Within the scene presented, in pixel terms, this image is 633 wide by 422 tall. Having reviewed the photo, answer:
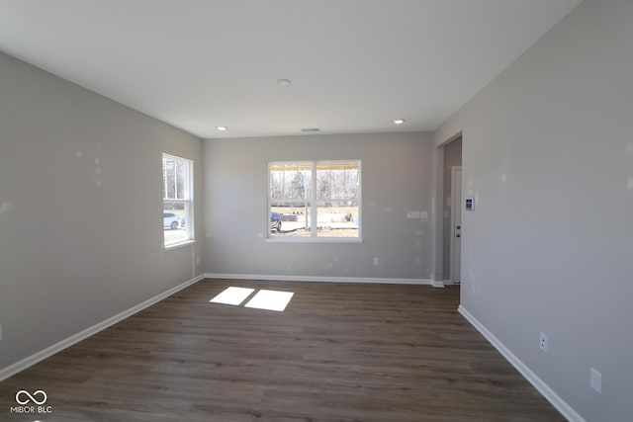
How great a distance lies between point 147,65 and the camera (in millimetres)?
2312

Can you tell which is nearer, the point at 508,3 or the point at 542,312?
the point at 508,3

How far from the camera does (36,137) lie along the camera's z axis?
2.31 meters

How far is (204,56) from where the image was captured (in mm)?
2172

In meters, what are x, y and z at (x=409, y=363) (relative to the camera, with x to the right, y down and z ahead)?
(0.80, 1.31, 2.31)

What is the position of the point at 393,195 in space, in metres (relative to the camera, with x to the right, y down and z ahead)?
(1.31, -0.27, 4.60)

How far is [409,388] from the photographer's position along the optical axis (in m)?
1.99

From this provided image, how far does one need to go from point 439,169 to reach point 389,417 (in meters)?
3.66

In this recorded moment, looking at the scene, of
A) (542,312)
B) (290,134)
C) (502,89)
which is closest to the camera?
(542,312)

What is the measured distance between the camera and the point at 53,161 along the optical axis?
245 cm

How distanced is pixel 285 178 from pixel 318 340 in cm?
299

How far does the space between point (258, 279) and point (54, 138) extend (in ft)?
11.0

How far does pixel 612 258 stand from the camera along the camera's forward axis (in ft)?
4.67

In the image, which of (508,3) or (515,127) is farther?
(515,127)

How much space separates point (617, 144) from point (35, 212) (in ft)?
13.5

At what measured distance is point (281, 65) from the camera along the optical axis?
7.59 feet

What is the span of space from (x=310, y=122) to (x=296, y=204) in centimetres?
157

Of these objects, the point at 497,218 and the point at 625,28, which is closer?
the point at 625,28

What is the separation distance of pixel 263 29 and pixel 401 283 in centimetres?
415

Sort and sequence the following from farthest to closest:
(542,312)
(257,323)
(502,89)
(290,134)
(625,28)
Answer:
(290,134)
(257,323)
(502,89)
(542,312)
(625,28)

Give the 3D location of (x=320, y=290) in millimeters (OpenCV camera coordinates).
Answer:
(71, 1264, 4293)

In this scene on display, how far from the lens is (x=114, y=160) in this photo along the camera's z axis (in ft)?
10.1

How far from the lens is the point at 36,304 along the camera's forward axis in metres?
2.31
